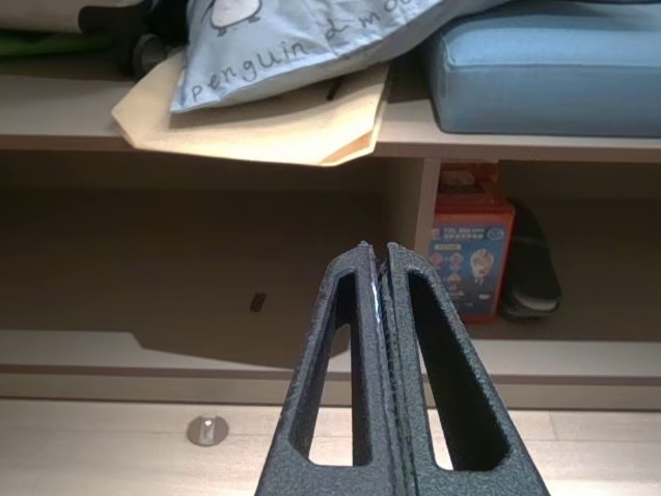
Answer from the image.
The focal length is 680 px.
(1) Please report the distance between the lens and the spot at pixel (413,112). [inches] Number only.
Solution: 31.6
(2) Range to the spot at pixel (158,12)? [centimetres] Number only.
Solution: 87.3
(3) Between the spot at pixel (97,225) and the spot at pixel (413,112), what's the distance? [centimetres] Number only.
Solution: 67.5
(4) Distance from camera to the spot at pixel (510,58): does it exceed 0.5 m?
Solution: yes
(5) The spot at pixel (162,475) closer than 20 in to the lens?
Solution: no
